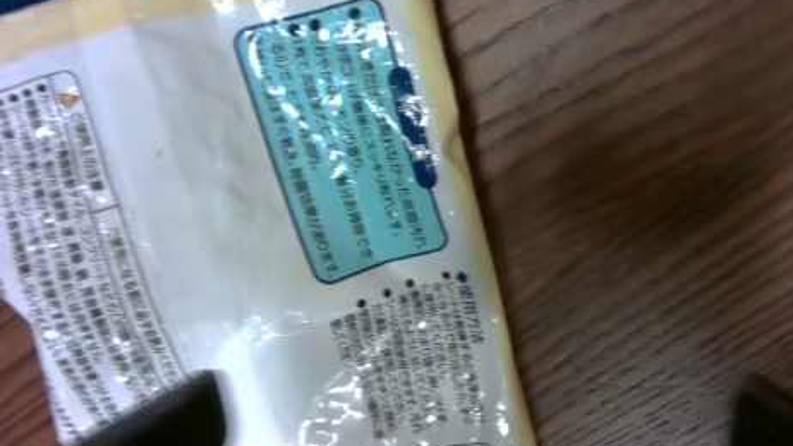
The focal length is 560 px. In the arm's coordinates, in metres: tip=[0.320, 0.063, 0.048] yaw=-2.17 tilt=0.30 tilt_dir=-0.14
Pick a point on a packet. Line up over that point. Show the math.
Packet: pixel (249, 4)
Going straight down, the gripper lands at: (500, 312)
Gap right in the image ≈ -0.057 m
Gap up in the image ≈ 0.073 m
Image right, in the arm's axes = (cos(yaw), sin(yaw)) = (cos(-2.17), sin(-2.17)) = (-0.564, -0.826)
Image up, in the arm's axes = (-sin(yaw), cos(yaw)) = (0.826, -0.564)
Move = gap right × image right + gap up × image up = -0.057 × (-0.564, -0.826) + 0.073 × (0.826, -0.564) = (0.092, 0.006) m
Goal = tip + move = (0.320, 0.063) + (0.092, 0.006) = (0.412, 0.069) m
Length of the move = √(0.092² + 0.006²) = 0.092 m
Lined up already (within 0.02 m)? 0.092 ≥ 0.02, so no
